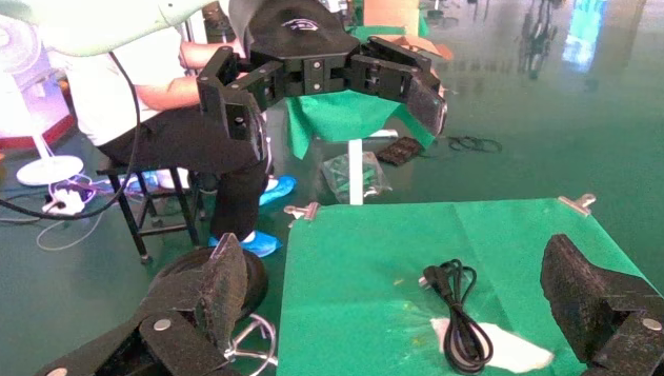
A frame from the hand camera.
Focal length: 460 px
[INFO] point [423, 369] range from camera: 0.595 m.
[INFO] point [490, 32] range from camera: 4.820 m.
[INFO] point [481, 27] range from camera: 4.914 m.
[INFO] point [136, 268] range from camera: 2.007 m.
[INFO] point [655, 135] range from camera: 2.755 m.
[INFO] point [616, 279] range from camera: 0.112 m.
